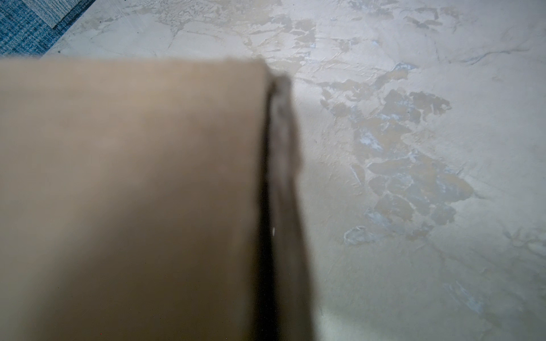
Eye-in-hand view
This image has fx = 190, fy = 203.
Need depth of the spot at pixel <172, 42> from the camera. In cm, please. 30.4
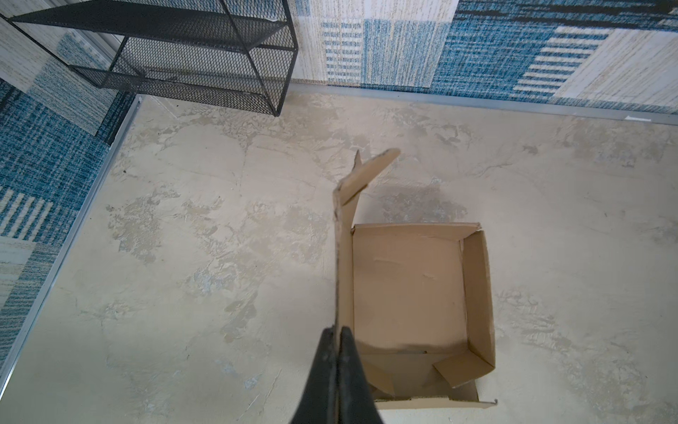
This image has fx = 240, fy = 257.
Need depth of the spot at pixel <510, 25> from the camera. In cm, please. 34.1
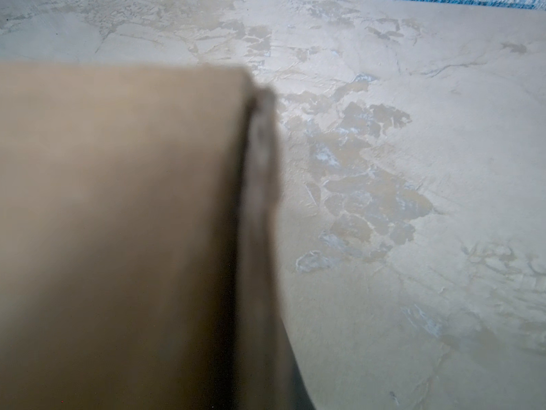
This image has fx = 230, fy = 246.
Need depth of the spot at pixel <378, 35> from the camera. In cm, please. 26.8
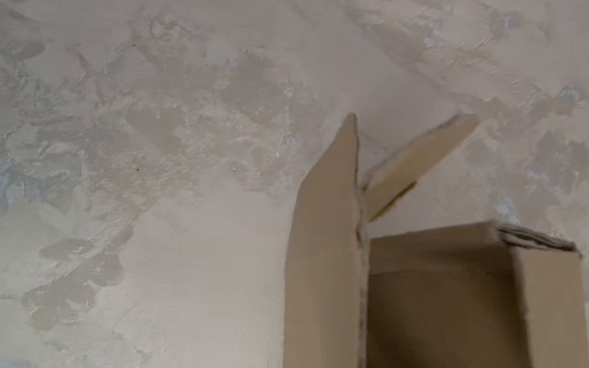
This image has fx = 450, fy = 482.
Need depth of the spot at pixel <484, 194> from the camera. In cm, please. 30.9
